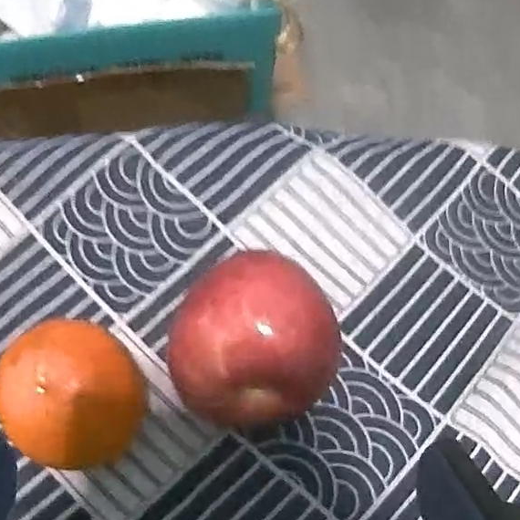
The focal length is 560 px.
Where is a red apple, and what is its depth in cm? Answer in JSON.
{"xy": [256, 333], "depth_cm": 20.2}
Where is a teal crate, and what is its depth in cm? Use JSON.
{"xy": [241, 36], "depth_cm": 43.2}
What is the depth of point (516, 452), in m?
0.237
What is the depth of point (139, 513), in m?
0.230
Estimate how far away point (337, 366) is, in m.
0.216
